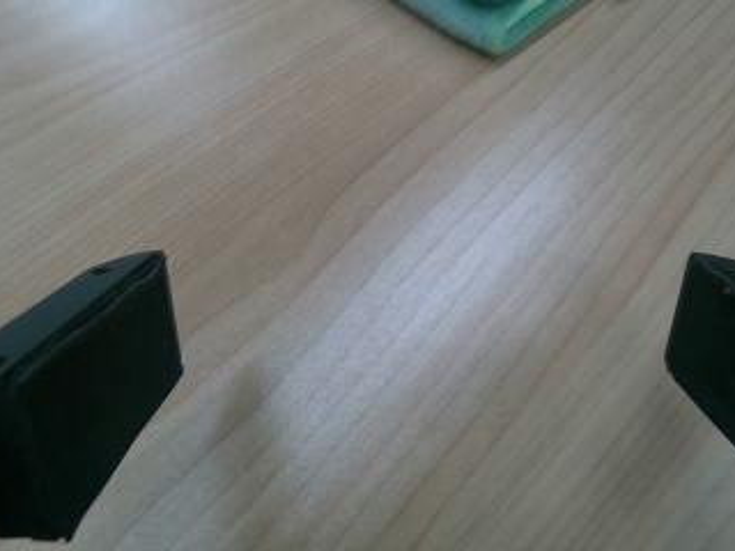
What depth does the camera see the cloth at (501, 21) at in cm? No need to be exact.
about 15 centimetres

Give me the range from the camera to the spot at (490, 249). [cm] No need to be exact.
about 13 centimetres

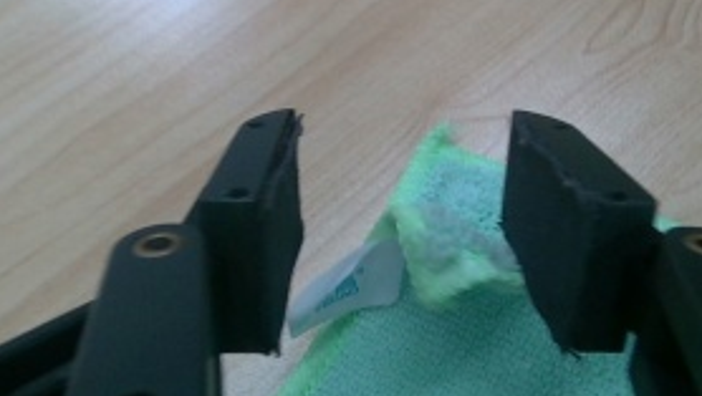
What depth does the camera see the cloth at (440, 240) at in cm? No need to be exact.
about 14 centimetres

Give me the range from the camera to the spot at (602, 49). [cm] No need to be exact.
about 18 centimetres

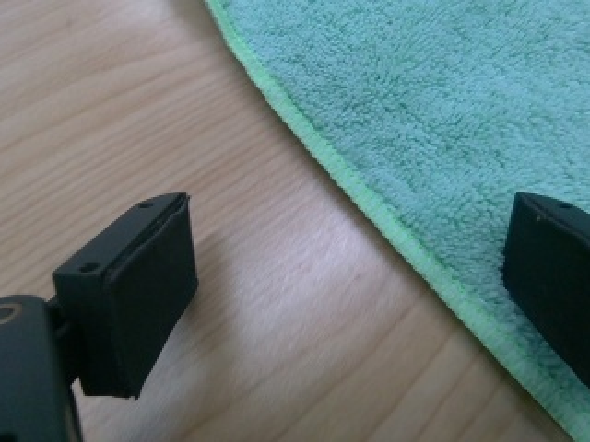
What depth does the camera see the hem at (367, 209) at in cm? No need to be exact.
about 10 centimetres

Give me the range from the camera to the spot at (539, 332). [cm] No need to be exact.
about 8 centimetres

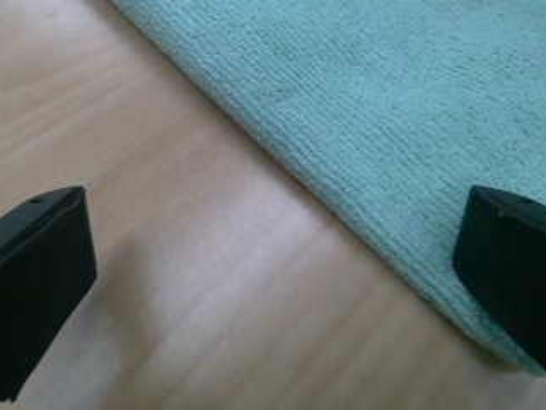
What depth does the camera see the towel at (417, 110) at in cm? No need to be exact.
about 11 centimetres

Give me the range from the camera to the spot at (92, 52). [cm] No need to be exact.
about 13 centimetres

